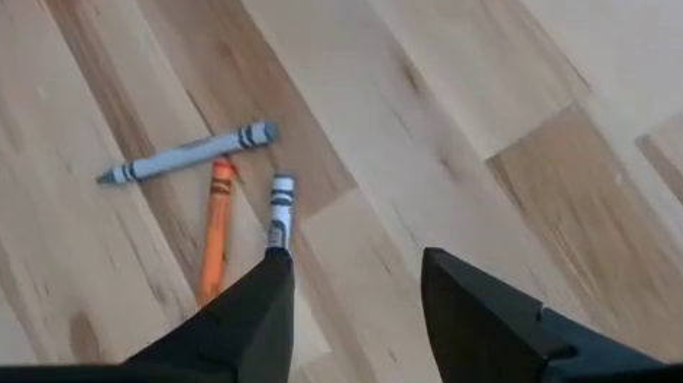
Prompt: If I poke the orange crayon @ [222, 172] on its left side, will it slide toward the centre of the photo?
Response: yes

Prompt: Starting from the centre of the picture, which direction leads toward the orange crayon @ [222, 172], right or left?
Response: left

